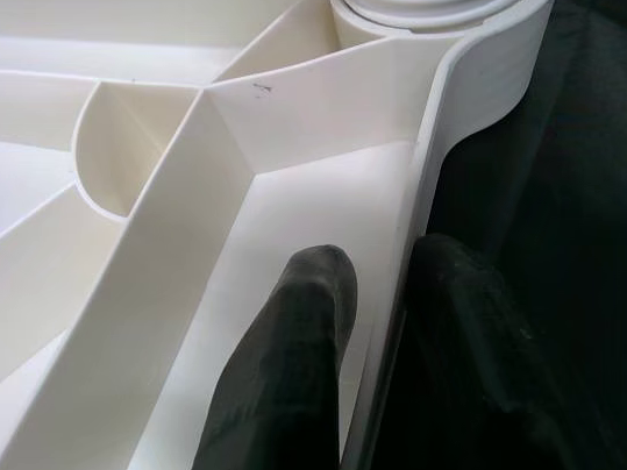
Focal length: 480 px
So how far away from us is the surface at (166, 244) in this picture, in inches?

4.6

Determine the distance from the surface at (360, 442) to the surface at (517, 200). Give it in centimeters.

7.4

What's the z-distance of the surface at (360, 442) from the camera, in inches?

2.9

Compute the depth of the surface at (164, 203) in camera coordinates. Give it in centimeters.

12.0

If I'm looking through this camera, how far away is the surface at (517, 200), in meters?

0.117

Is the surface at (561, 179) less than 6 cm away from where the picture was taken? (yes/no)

No.

